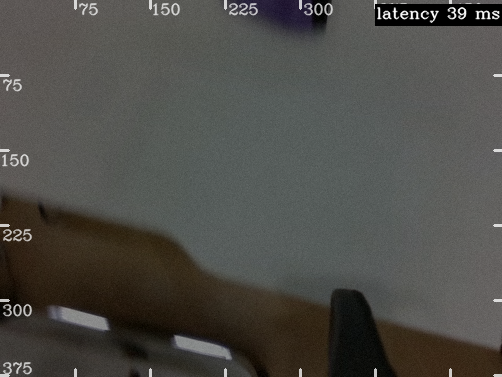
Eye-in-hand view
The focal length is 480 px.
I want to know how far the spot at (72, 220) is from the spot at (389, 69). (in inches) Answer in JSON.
{"result_in": 12.9}

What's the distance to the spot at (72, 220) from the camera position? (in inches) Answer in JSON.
{"result_in": 17.4}

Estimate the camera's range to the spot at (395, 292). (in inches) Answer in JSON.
{"result_in": 16.8}

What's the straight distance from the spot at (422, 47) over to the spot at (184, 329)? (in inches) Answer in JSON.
{"result_in": 13.4}

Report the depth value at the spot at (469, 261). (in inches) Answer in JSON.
{"result_in": 16.9}

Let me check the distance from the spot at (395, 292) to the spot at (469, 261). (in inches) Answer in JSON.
{"result_in": 2.8}

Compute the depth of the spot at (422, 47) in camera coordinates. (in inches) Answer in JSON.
{"result_in": 17.9}

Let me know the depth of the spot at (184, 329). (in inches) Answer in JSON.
{"result_in": 16.7}

